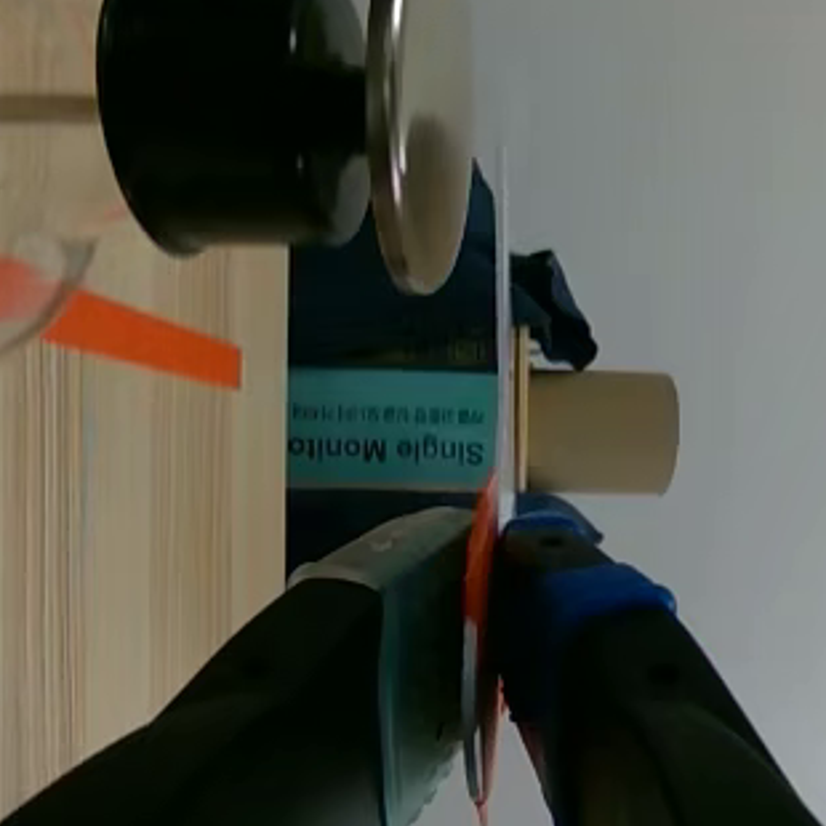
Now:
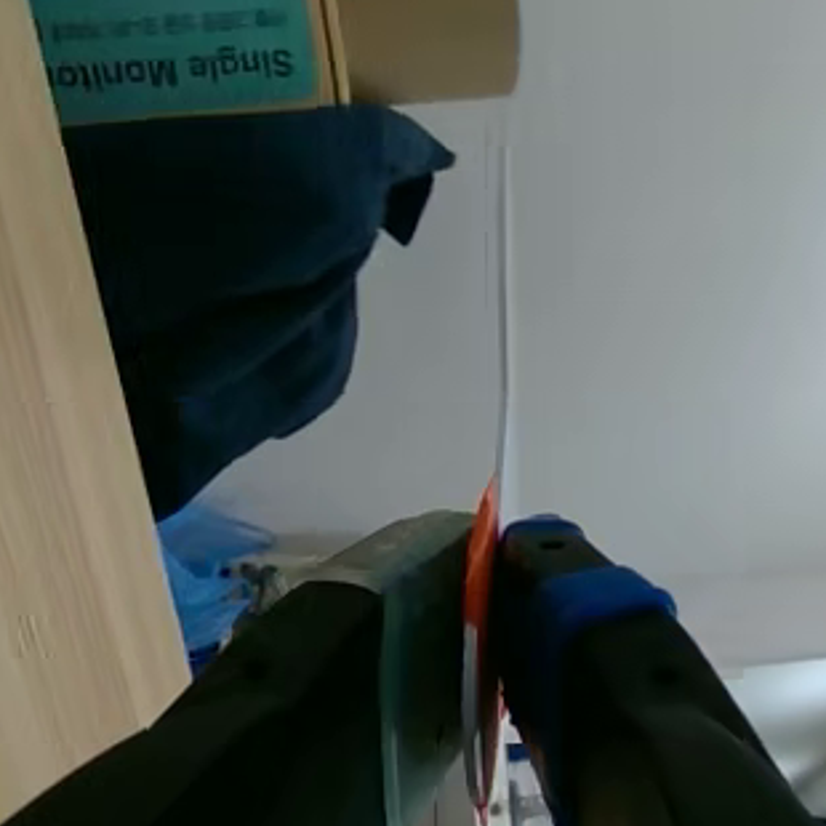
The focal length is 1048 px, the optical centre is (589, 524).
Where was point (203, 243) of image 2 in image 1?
hidden
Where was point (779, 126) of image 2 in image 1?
out of view
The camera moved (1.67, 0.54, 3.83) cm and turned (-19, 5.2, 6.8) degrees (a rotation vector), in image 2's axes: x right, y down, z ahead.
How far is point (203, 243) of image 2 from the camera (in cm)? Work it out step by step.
In image 1: hidden, so can't triangulate
Depth by eye ~ 50.9 cm
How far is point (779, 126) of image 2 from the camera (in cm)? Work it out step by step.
In image 1: out of view, so can't triangulate
Depth by eye ~ 123.1 cm
